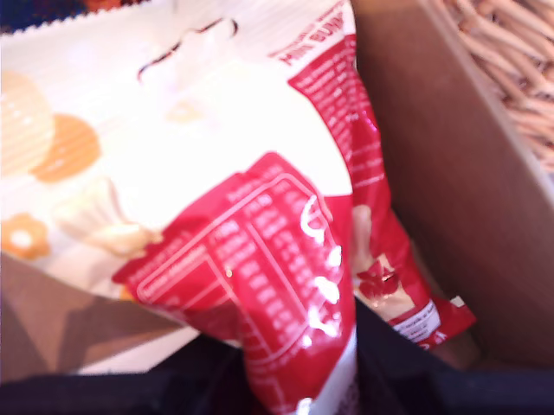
Query: closer one? the cream-and-red bag at (286, 259) / the spot at (427, 333)
Use a full sentence.
Result: Of the spot at (427, 333) and the cream-and-red bag at (286, 259), the one nearer the lens is the cream-and-red bag at (286, 259).
Query: Work out how far the spot at (479, 280) is from the camera's viewpoint. Use a full sentence.
Result: The distance from the camera to the spot at (479, 280) is 15.1 centimetres.
Query: In this picture, how far from the camera is the spot at (16, 290)? Use a full sentence.
Result: The picture puts the spot at (16, 290) at a depth of 11.6 centimetres.
Query: what's the real distance the cream-and-red bag at (286, 259) to the spot at (232, 44)
Use a full sentence.
Result: The Euclidean distance from the cream-and-red bag at (286, 259) to the spot at (232, 44) measures 4.8 centimetres.
Query: Estimate the true distance between the spot at (318, 290) and the spot at (466, 164). Use a full sentence.
Result: The actual distance between the spot at (318, 290) and the spot at (466, 164) is close to 7.9 centimetres.
Query: Which lies at the greater depth: the spot at (232, 44) or the spot at (466, 164)? Use a full sentence.
Result: Depth comparison of the spot at (232, 44) and the spot at (466, 164): the farther is the spot at (466, 164).
Query: I need to know if the spot at (88, 181) is closer than 5 centimetres to the camera.
Result: No
